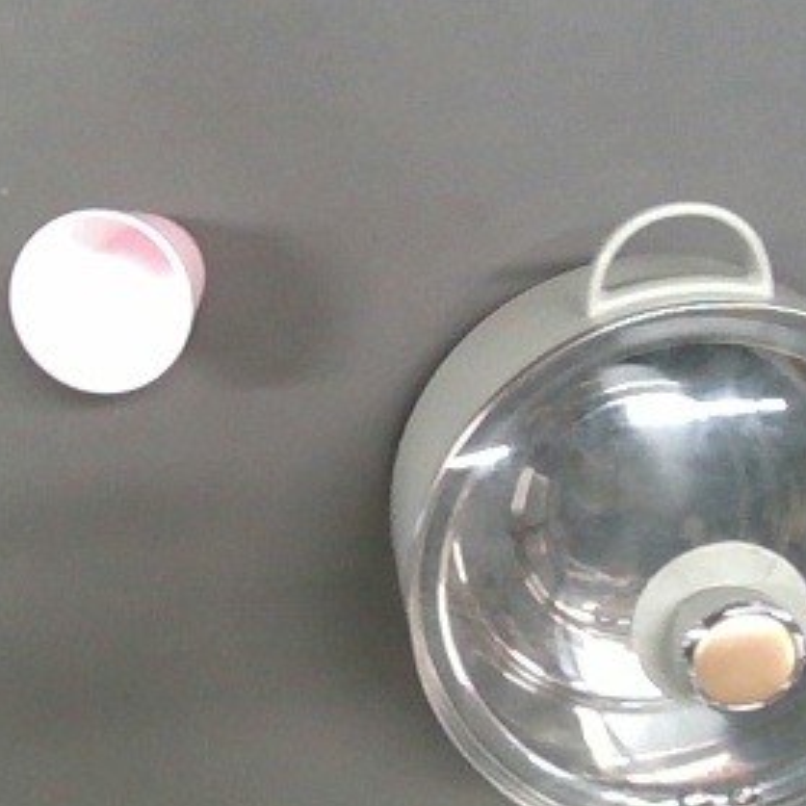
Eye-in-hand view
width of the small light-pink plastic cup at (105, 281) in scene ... 8 cm
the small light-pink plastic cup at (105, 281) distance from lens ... 46 cm
